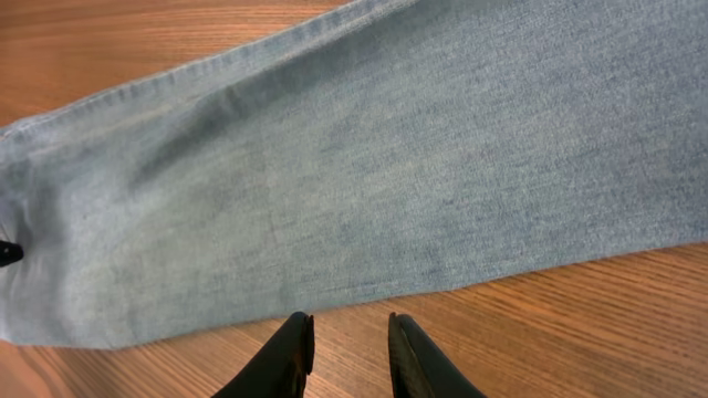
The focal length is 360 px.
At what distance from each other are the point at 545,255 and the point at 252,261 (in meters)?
0.182

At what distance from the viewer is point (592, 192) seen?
0.544 ft

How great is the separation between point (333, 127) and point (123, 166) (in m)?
0.215

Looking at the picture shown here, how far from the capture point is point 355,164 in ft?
0.719

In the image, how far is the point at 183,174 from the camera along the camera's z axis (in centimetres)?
28.5

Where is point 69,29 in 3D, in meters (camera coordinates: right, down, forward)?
(-0.290, -0.174, 0.366)

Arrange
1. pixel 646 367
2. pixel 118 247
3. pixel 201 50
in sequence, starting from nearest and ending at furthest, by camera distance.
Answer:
pixel 646 367
pixel 201 50
pixel 118 247

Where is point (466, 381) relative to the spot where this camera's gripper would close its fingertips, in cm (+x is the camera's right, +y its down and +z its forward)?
(1.9, -0.4, -3.5)

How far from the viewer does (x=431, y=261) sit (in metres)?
0.197

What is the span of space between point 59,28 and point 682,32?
51.3cm

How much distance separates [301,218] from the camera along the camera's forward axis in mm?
235

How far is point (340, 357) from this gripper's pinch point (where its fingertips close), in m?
0.141

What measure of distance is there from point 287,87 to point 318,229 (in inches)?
3.86

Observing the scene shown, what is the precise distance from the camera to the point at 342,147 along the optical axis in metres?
0.223

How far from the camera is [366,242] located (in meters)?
0.214

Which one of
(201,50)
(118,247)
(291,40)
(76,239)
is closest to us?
(291,40)

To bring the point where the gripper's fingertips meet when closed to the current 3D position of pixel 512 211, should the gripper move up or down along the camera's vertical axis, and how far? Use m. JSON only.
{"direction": "up", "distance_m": 0.028}

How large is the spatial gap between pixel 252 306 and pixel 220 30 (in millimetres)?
207

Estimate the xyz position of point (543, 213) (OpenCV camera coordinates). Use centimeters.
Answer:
(9.4, 0.8, 17.4)

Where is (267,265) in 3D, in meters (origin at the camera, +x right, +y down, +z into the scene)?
(-0.057, 0.047, 0.246)

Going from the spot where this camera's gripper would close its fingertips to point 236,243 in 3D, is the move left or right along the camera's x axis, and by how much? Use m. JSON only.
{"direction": "left", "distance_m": 0.082}

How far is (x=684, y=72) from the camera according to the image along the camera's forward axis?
0.152 m

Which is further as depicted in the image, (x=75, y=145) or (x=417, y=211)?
(x=75, y=145)

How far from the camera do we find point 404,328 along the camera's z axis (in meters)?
0.080

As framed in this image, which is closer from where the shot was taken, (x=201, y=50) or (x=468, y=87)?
(x=468, y=87)

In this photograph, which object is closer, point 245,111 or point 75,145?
point 245,111

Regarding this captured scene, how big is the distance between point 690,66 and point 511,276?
0.118 metres
